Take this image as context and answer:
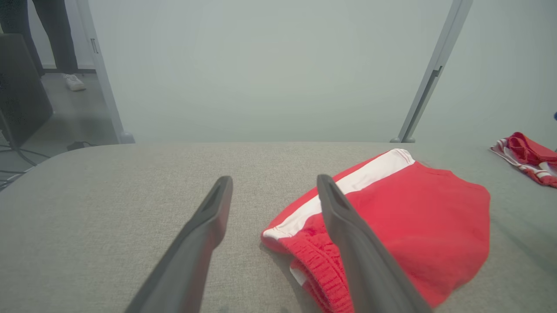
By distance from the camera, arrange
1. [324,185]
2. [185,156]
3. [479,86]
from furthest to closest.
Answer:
[479,86], [185,156], [324,185]

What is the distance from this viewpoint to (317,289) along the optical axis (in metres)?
0.171

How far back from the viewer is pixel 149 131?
0.669m

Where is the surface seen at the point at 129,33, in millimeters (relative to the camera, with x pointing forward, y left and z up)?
(519, 375, 336)

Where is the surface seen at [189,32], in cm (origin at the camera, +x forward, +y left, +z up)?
(53.6, 22.8, 34.5)

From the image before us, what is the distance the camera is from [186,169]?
313 millimetres

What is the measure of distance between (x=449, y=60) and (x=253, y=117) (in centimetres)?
66.5

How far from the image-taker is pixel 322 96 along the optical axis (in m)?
0.682

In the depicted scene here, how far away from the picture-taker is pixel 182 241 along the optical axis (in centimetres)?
6.9

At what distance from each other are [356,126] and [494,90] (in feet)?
1.792

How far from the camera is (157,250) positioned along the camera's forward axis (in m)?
0.202

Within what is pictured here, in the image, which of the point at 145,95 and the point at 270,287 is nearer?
the point at 270,287

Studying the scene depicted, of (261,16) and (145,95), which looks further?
(145,95)

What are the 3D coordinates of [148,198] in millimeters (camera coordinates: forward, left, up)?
(258, 158, -39)

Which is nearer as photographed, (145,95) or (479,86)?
(145,95)

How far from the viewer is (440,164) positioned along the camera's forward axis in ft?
1.297

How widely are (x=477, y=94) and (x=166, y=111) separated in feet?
3.569

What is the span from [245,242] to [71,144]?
1431 mm

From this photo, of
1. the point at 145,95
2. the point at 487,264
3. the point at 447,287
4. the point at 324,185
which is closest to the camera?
the point at 324,185

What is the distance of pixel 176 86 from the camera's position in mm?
606

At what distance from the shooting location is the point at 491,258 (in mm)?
224

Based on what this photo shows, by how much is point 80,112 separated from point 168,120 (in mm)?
1317

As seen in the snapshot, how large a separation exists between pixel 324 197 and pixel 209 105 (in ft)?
2.078
